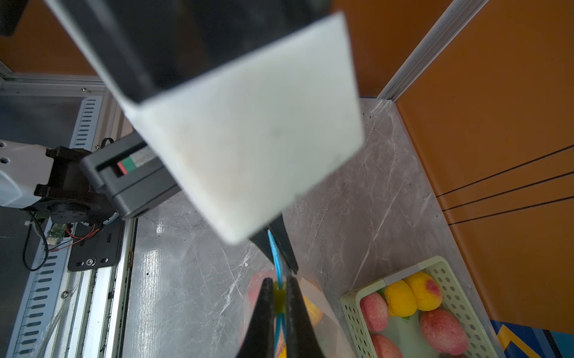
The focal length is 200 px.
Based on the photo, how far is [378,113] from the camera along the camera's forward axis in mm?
622

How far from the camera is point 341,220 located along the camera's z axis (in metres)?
0.462

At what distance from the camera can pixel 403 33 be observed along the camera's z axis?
512 millimetres

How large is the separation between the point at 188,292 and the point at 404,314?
38.4 cm

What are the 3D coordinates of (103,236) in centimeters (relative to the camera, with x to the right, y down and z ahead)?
(-31.5, 10.2, 35.7)

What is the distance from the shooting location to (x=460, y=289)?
365 millimetres

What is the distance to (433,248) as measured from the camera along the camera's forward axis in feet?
1.571

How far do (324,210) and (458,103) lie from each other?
0.419 m

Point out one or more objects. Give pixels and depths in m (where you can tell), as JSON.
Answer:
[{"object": "pale green basket", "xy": [351, 309], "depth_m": 0.354}, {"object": "yellow-green slider", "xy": [279, 298]}]

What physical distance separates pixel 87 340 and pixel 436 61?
91.8cm

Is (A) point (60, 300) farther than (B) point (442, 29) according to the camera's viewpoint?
No

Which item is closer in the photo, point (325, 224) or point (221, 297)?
point (221, 297)

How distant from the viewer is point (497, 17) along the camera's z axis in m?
0.417

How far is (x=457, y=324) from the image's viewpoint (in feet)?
1.175

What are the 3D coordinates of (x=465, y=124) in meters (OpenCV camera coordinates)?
(0.447, -0.114, 0.485)

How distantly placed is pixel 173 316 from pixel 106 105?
451 mm

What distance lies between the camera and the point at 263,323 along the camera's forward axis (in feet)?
0.220

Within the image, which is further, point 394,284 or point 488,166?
point 488,166
